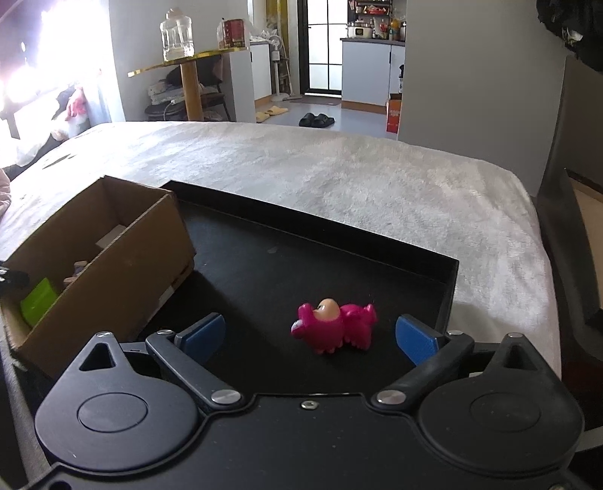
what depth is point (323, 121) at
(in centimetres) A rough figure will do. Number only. 189
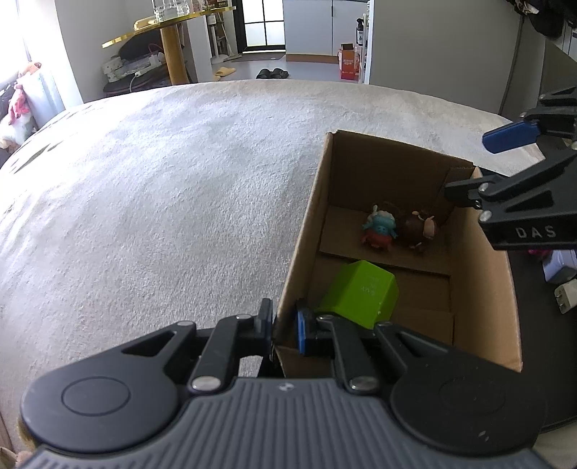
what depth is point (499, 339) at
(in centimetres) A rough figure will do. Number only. 12
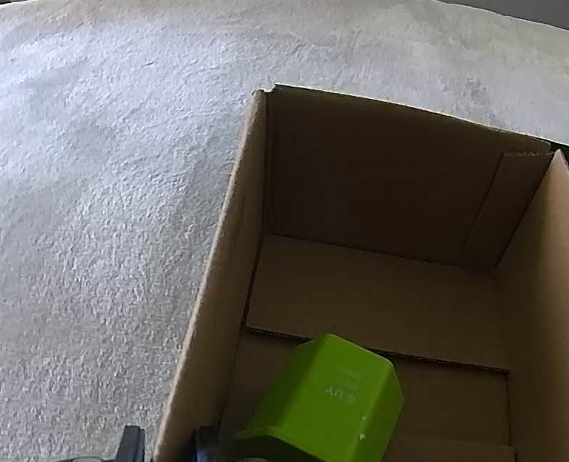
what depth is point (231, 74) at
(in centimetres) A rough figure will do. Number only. 46
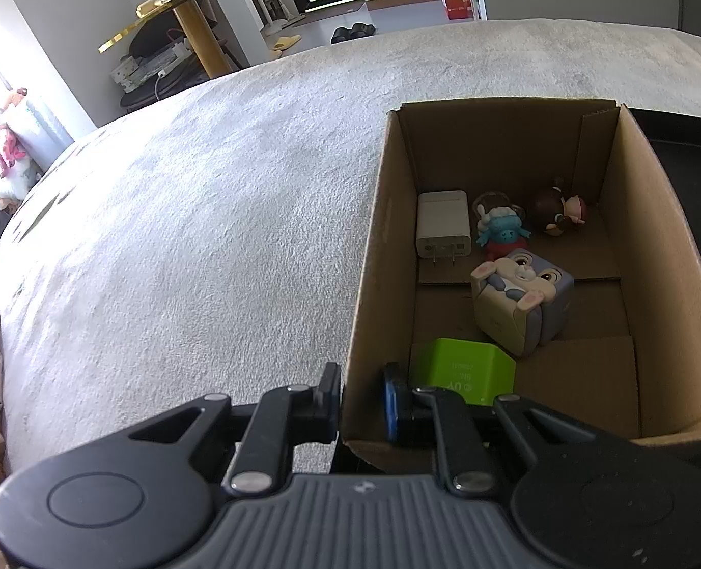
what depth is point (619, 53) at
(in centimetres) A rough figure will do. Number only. 35
